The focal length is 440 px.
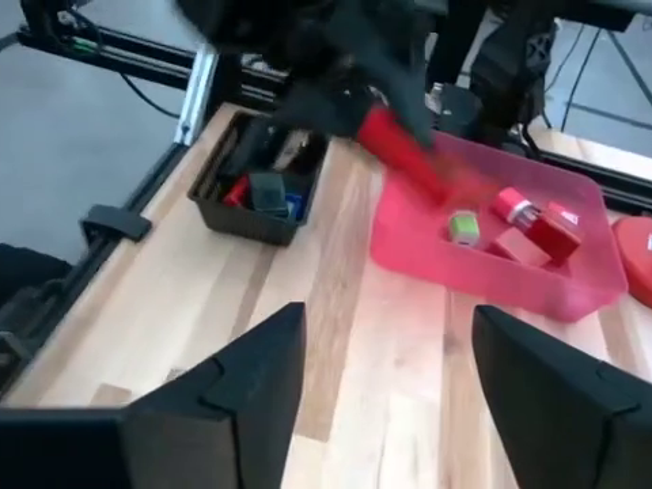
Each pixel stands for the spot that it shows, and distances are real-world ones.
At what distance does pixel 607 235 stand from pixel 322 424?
35.7 cm

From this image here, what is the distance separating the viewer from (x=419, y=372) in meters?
0.38

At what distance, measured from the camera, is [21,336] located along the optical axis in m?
0.33

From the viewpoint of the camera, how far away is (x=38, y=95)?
1.91 meters

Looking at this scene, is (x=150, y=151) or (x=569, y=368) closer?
(x=569, y=368)

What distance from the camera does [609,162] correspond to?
2.198 feet

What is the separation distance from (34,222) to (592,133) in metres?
3.05

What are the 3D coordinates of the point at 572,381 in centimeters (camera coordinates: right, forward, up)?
(3.7, 6.4, -2.1)

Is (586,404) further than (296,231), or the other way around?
(296,231)

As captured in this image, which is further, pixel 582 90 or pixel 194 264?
pixel 582 90

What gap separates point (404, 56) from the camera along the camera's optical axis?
224 mm

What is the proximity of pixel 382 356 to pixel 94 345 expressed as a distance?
0.24 meters

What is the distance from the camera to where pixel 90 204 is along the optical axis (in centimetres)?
157.1

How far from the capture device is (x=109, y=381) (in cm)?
33.7

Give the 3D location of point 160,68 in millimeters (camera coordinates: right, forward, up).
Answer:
(-226, 614, 242)

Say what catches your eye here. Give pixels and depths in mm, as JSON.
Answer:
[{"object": "black tray", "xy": [258, 189], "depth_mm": 436}]

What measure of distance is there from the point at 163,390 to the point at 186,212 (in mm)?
422

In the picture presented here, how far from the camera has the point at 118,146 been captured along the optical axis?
5.901ft
